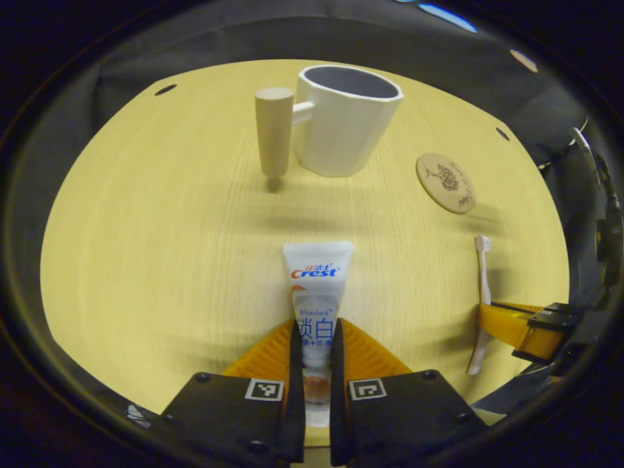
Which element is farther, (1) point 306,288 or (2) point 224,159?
(2) point 224,159

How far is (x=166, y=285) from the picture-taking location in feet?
0.465

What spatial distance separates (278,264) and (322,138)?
11.5cm

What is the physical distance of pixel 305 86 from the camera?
10.9 cm

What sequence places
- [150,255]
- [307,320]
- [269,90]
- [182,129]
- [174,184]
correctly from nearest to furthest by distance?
[269,90], [307,320], [150,255], [174,184], [182,129]

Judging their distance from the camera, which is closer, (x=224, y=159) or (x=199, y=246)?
(x=199, y=246)

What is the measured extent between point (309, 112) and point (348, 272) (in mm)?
134

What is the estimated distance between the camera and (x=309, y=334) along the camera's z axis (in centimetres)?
11.6

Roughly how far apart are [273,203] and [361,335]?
13.6 cm

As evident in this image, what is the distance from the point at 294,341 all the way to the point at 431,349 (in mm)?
129

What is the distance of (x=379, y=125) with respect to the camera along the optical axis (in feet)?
0.424

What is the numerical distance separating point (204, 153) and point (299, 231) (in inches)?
6.06

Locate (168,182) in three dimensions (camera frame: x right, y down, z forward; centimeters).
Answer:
(-15.6, -6.4, 17.9)

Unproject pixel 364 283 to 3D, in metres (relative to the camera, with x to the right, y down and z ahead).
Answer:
(0.041, 0.044, 0.157)

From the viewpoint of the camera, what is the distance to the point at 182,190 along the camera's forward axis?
0.578 ft

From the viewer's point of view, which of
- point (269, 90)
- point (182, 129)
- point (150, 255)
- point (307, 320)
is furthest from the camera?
point (182, 129)

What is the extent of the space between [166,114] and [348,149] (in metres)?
0.332

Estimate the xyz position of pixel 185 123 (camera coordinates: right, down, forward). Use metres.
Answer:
(-0.184, -0.182, 0.219)

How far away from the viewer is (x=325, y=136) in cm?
14.1

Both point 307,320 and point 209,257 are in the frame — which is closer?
point 307,320

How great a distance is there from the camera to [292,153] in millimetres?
200

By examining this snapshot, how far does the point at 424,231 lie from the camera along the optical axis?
17.9cm

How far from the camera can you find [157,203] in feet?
0.555
